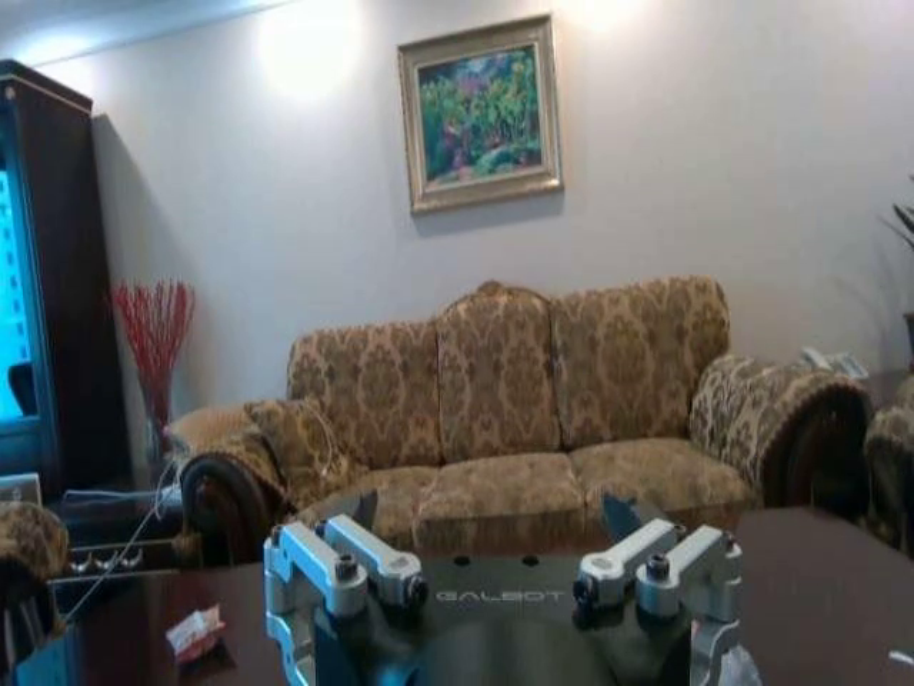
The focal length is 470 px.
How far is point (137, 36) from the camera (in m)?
2.606
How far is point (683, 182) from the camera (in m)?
2.231
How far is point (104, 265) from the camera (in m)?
2.615
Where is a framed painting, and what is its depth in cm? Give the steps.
Location: (480, 107)
Opposite edges: (405, 120), (556, 107)
Span in the image = √((556 − 405)² + (120 − 107)²) = 152 px
Physical span ≈ 76.5 cm
Distance from the camera = focal length × physical span ÷ span in the image = 470 × 76.5 ÷ 152 = 236.5 cm
